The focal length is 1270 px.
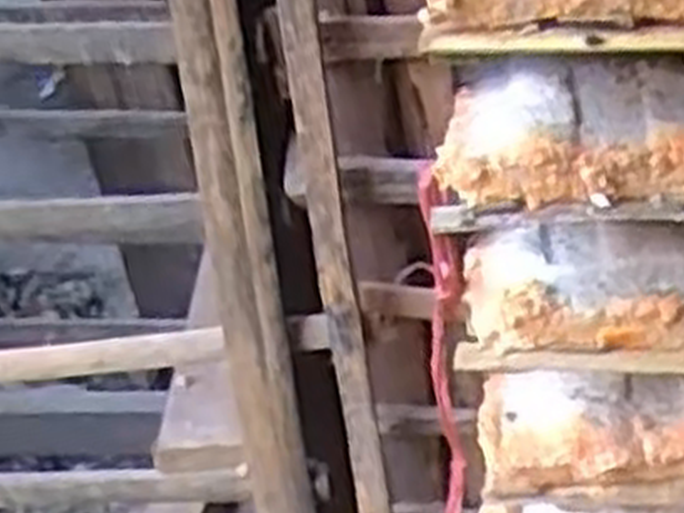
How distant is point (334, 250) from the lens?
667 millimetres

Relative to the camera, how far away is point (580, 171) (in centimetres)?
55.7

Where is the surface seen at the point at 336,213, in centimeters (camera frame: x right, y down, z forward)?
(-0.2, -2.2, 66.2)

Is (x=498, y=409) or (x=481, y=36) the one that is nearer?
(x=481, y=36)

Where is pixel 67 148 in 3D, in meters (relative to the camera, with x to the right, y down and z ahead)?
(-0.214, -0.087, 1.074)

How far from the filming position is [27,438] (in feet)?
4.01

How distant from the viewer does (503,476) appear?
2.110 feet

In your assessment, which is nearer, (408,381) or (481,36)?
(481,36)

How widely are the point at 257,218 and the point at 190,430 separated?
7.06 inches

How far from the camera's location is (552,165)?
560 mm

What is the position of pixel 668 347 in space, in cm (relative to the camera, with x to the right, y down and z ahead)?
(15.6, 4.4, 59.3)

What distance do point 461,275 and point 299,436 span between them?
0.16m

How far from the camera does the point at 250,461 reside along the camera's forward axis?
781 mm

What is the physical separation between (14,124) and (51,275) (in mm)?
349

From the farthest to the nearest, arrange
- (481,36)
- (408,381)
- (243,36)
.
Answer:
(408,381)
(243,36)
(481,36)

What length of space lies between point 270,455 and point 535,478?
191 mm

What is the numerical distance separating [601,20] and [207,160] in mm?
246

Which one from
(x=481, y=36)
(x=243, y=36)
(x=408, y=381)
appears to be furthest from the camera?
(x=408, y=381)

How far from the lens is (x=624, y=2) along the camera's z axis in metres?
0.51

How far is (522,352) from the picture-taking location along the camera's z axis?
0.61 m

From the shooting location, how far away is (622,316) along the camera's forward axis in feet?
1.93
